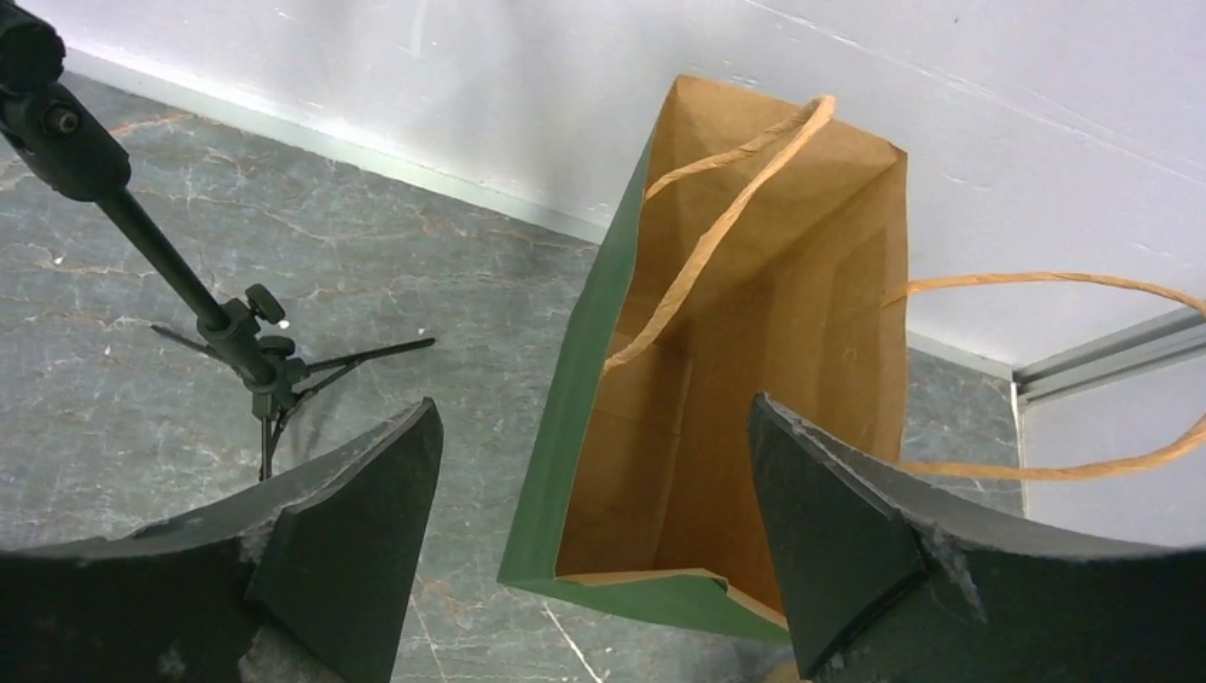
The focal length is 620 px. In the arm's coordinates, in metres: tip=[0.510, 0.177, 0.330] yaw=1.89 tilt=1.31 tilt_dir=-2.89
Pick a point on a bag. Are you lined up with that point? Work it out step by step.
Bag: pixel (730, 309)
Where the gripper would land if it went straight down: (494, 545)
Offset right in the picture ≈ 0.141 m
Offset up in the picture ≈ 0.146 m
Picture right, in the arm's axes = (cos(yaw), sin(yaw)) = (cos(1.89), sin(1.89)) = (-0.314, 0.949)
Picture up, in the arm's axes = (-sin(yaw), cos(yaw)) = (-0.949, -0.314)
Move = offset right * picture right + offset up * picture up = 0.141 * (-0.314, 0.949) + 0.146 * (-0.949, -0.314) = (-0.183, 0.088) m
New position = tip + move = (0.510, 0.177) + (-0.183, 0.088) = (0.327, 0.265) m
Length of the move = sqrt((-0.183)^2 + 0.088^2) = 0.203 m
Lined up (within 0.02 m)? 0.203 >= 0.02, so no
